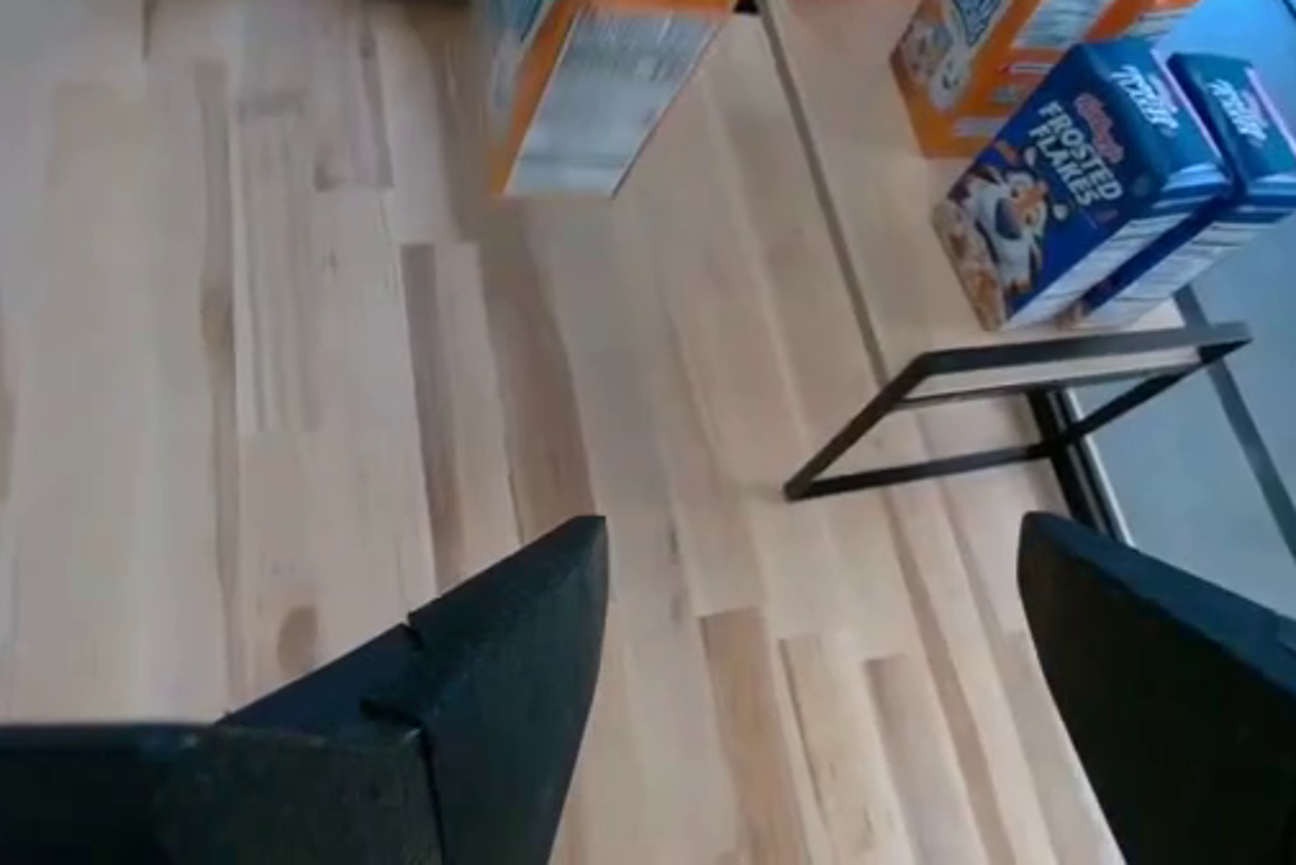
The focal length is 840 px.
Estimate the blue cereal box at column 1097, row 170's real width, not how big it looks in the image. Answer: Around 81 millimetres.
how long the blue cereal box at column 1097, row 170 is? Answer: Around 124 millimetres.
